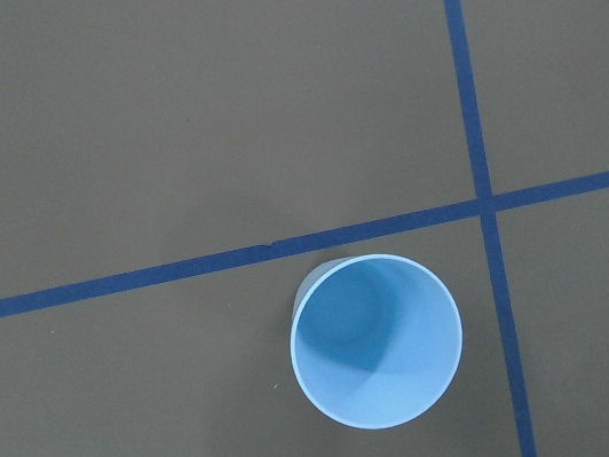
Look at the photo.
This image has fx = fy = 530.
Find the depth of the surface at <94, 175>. 29.4 centimetres
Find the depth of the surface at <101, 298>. 29.7 centimetres
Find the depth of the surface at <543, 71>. 32.5 centimetres
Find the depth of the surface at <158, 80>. 29.7 centimetres
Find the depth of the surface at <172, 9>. 29.6 centimetres
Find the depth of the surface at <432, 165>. 31.9 centimetres
